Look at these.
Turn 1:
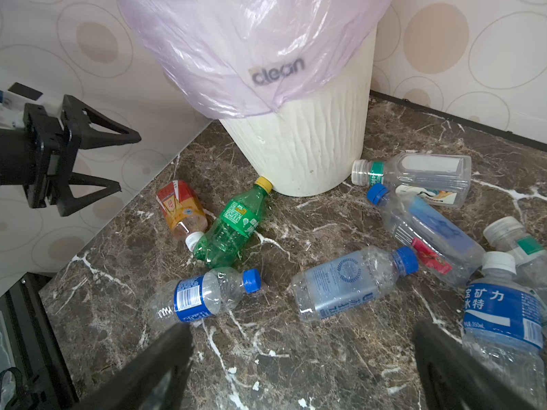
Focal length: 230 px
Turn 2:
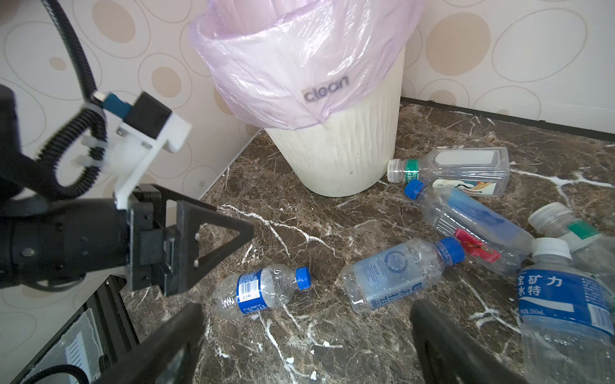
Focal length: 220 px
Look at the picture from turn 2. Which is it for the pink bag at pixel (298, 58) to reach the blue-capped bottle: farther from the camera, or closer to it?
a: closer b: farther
b
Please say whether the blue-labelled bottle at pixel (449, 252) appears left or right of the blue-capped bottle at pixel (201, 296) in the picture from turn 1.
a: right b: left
a
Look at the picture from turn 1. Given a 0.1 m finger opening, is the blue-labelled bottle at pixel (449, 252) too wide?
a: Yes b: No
b
